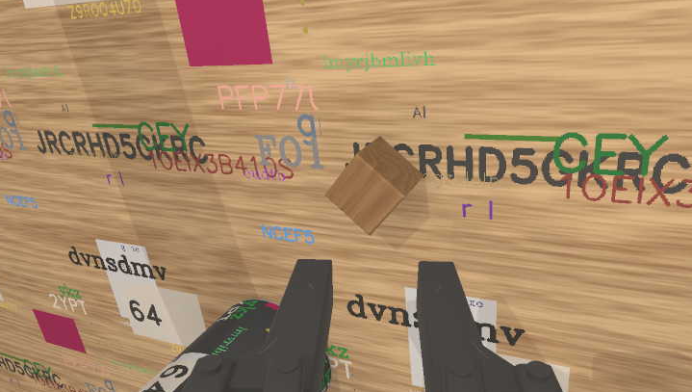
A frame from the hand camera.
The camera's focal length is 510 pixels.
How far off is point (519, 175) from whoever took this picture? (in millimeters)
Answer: The camera is 179 millimeters from point (519, 175).
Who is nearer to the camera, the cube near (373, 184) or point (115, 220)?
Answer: Going with the cube near (373, 184).
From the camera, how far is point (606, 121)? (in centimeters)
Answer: It's about 15.9 centimeters away.
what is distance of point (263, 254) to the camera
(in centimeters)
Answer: 24.9 centimeters from the camera.
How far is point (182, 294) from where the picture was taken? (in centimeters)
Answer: Looks like 28.9 centimeters.
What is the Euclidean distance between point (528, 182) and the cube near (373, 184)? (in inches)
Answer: approx 2.1 inches
